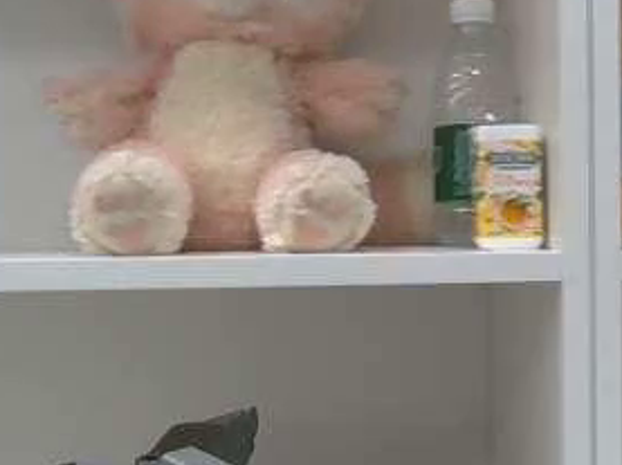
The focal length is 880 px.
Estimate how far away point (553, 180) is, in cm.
55.3
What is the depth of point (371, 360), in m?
0.76
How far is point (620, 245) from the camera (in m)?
0.54
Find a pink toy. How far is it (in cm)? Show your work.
Location: (223, 133)
Edges: (90, 74), (389, 70)
Span in pixels = √((389 − 90)² + (74 − 70)²) = 299 px
Actual span ≈ 20.8 cm
Depth = focal length × actual span / span in pixels = 880 × 20.8 / 299 = 61.2 cm
